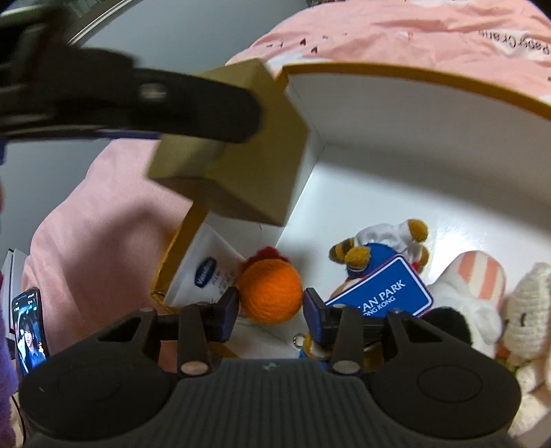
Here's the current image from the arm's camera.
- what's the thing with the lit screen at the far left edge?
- looks like a phone
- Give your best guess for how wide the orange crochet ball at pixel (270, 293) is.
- Close to 34 millimetres.
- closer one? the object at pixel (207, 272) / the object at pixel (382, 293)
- The object at pixel (382, 293), by the look of it.
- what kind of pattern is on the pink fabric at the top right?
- it has a print of small dark marks and some lighter shapes scattered over the pink.
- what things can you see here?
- a box of soft toys and other small things, an orange ball, a black gripper, a phone-like screen and some pink fabric.
